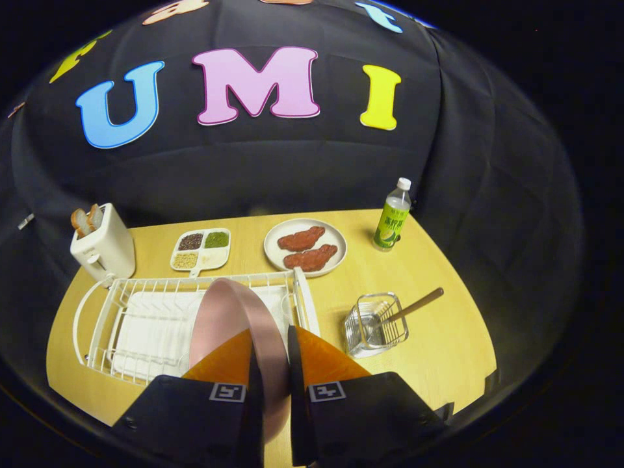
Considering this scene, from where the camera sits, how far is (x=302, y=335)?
0.121 metres

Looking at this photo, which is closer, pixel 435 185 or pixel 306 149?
pixel 306 149

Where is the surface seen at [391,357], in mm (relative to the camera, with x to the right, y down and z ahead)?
(156, 249, 303)

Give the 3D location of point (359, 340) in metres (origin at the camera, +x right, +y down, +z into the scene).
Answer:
(0.077, 0.177, 0.274)

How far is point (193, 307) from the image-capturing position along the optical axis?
34.3 cm

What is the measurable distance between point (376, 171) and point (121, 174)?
865 mm

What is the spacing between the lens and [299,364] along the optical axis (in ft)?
0.287

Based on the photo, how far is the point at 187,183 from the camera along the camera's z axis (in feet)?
1.776

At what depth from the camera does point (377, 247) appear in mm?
533

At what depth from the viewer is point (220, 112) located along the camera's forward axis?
0.441 meters

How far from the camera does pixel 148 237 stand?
51.2cm

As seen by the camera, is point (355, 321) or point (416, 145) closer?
point (355, 321)

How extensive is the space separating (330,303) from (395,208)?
270 mm

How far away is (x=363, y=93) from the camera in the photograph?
0.521 metres

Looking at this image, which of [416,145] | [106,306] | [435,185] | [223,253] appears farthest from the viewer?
[435,185]

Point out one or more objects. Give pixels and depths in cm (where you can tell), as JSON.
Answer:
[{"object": "pink plate", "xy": [233, 318]}, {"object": "dish rack", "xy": [116, 305], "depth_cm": 29.6}]

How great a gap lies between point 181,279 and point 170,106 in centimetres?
51.6

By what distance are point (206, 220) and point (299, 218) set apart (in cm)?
32.3
